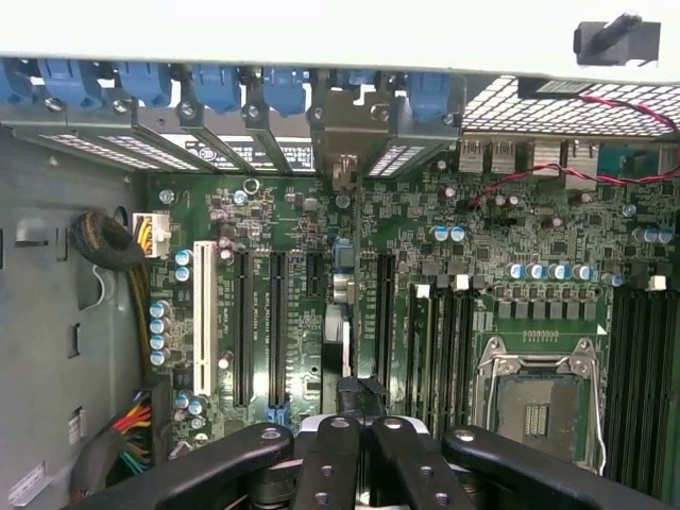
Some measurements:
Q: Depth reading at the spot at pixel (656, 371) in cm?
A: Around 25.2 cm.
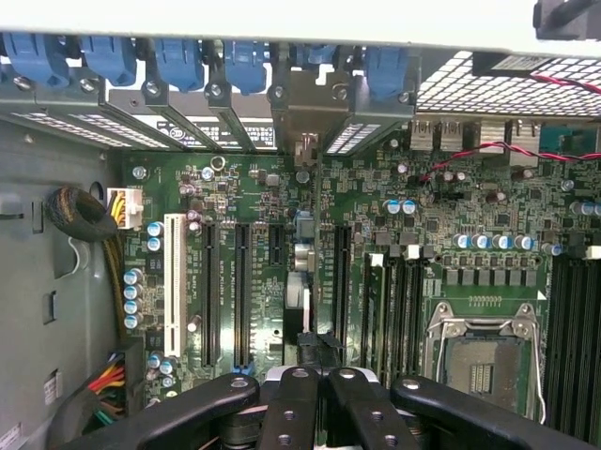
Q: Depth reading at the spot at pixel (248, 182) in cm?
A: Around 22.9 cm.
